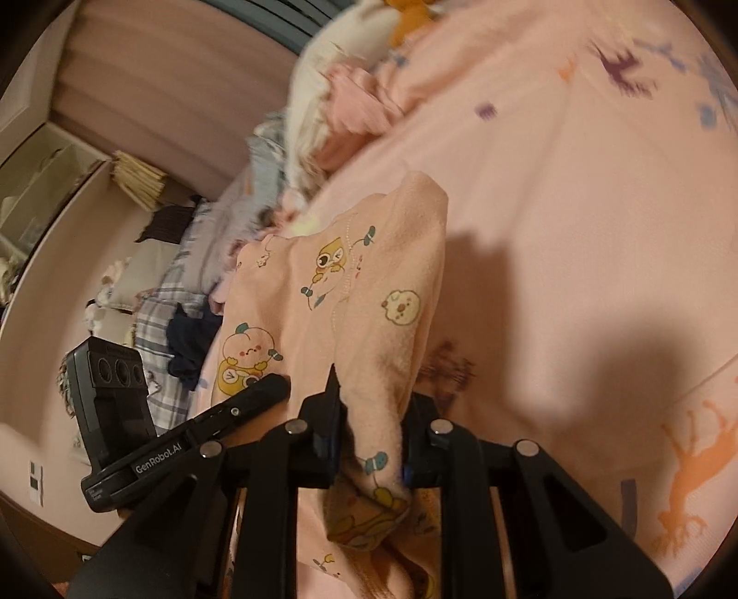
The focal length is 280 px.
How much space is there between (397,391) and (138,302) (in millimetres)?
1312

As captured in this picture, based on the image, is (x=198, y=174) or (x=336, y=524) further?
(x=198, y=174)

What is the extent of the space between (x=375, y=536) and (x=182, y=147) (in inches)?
71.15

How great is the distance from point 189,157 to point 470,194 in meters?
1.690

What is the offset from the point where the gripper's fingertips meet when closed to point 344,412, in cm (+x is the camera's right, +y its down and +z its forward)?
(-0.9, -0.1, -4.5)

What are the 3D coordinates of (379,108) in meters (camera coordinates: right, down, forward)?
(0.015, -0.288, 0.350)

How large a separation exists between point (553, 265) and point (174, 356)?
2.815 ft

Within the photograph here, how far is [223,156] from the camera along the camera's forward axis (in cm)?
128.5

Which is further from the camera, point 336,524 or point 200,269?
point 200,269

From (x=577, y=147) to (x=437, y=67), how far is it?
0.313 m

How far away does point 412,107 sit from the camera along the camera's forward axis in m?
0.379

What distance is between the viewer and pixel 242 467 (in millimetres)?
60

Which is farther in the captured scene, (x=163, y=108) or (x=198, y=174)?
(x=198, y=174)

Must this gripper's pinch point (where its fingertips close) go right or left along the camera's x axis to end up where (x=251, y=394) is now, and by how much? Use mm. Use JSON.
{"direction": "left", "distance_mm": 72}

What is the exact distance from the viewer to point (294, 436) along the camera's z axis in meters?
0.069

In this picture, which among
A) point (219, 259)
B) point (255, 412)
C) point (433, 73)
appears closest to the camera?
point (255, 412)

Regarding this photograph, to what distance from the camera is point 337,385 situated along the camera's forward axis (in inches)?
3.56

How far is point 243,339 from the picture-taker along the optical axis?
0.167 metres

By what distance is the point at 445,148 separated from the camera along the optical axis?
0.285 meters

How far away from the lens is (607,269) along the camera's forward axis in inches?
4.76

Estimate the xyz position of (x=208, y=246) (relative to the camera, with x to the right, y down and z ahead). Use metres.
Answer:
(-0.622, -0.211, 0.948)

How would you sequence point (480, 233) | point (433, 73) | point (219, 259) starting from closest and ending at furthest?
point (480, 233)
point (433, 73)
point (219, 259)

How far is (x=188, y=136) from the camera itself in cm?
113.0

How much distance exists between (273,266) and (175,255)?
1340 millimetres

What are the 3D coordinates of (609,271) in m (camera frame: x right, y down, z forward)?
(0.139, -0.017, 0.119)

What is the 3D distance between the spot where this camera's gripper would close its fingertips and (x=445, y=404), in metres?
0.071

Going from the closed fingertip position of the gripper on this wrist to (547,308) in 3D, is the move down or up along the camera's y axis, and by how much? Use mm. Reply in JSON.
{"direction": "up", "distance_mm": 32}
